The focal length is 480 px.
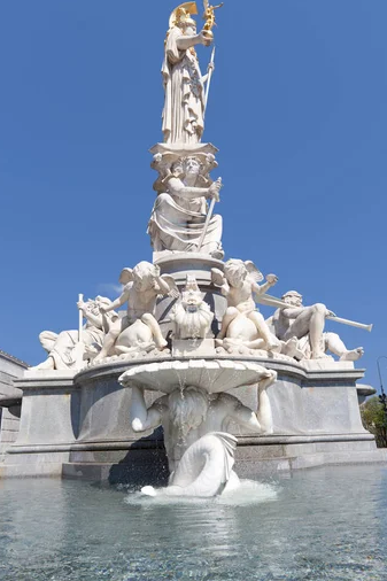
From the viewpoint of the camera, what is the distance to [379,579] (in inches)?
83.3

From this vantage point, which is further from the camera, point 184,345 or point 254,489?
point 184,345

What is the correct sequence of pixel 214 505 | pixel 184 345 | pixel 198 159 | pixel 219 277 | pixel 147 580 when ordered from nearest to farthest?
pixel 147 580 < pixel 214 505 < pixel 184 345 < pixel 219 277 < pixel 198 159

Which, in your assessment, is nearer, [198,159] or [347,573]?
[347,573]

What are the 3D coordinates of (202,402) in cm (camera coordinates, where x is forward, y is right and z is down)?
(518, 10, 122)

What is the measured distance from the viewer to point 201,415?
5143 mm

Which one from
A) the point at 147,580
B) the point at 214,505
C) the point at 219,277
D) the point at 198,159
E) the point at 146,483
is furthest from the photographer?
the point at 198,159

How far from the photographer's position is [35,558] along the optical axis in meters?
2.63

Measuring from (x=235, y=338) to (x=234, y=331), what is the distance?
0.41 feet

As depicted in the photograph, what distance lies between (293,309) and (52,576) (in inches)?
338

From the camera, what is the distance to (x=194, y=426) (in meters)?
5.17

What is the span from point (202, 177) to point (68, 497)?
32.2 feet

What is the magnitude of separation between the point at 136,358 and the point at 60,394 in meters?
2.50

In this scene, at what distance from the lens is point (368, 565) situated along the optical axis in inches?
90.9

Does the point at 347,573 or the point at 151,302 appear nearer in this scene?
the point at 347,573

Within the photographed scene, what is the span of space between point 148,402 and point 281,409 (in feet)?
7.25

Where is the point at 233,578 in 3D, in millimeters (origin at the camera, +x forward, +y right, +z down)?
(2163, 184, 1319)

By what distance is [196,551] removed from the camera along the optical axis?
8.63 ft

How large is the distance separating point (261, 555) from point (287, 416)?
5531mm

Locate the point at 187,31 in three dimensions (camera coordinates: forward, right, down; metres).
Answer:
(15.98, -0.18, -8.53)

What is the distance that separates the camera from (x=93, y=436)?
7.62 metres

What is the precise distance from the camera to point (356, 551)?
2.55 metres

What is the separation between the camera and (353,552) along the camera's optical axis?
2.53m
